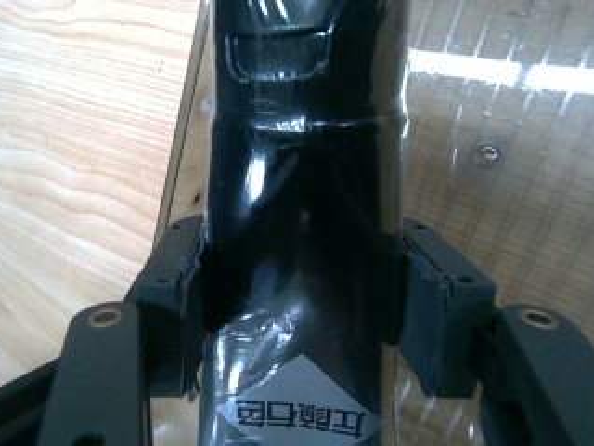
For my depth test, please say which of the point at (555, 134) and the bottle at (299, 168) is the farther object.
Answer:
The point at (555, 134).
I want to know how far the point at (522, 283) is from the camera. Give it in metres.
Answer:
0.152 m.
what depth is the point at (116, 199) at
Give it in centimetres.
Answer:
22.9 cm.
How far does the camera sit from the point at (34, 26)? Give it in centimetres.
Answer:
23.7 cm.
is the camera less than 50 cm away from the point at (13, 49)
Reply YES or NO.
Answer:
YES.
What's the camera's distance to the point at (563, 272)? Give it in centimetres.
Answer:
14.7 cm.
